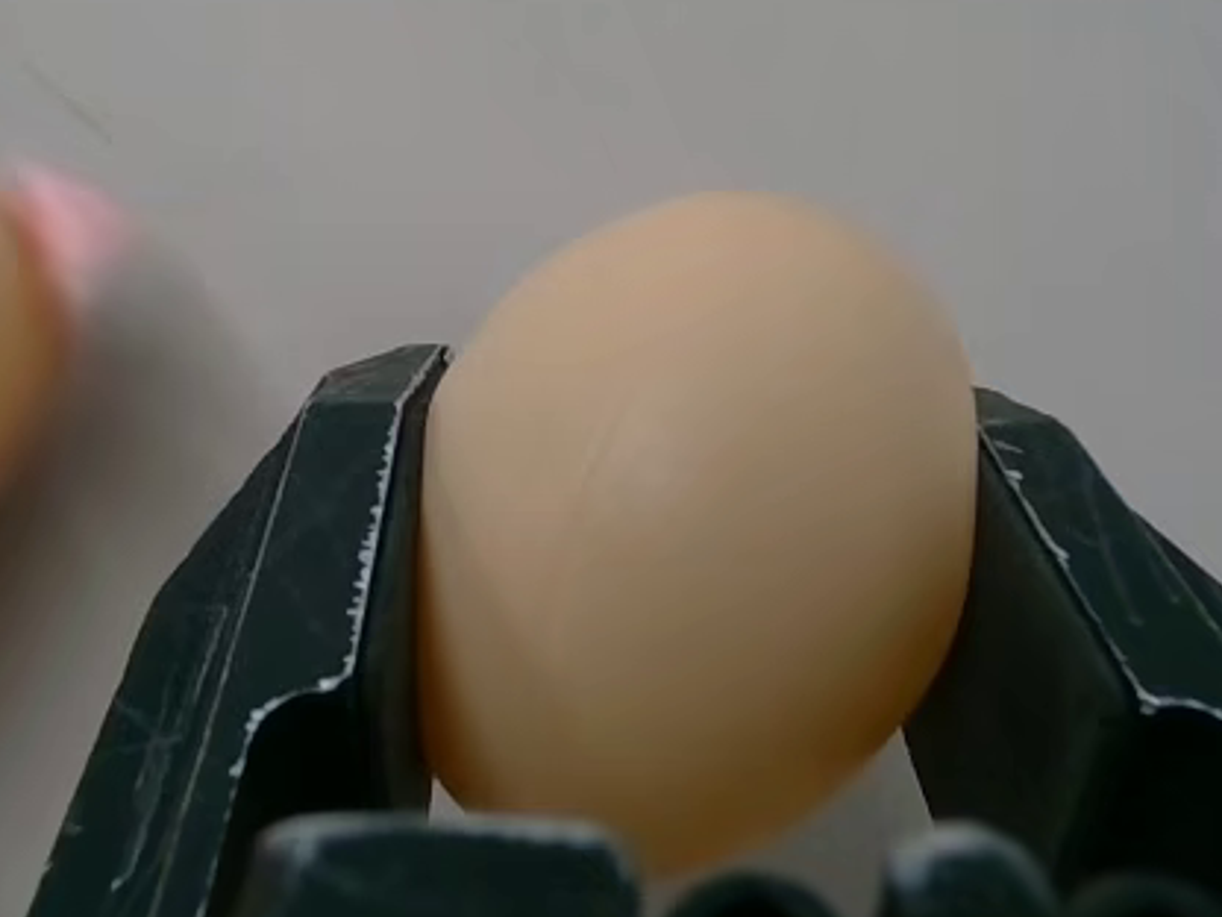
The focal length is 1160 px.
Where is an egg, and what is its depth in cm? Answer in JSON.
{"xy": [694, 501], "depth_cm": 6.7}
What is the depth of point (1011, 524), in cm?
6.9
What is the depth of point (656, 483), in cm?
6.7
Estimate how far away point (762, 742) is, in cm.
6.8
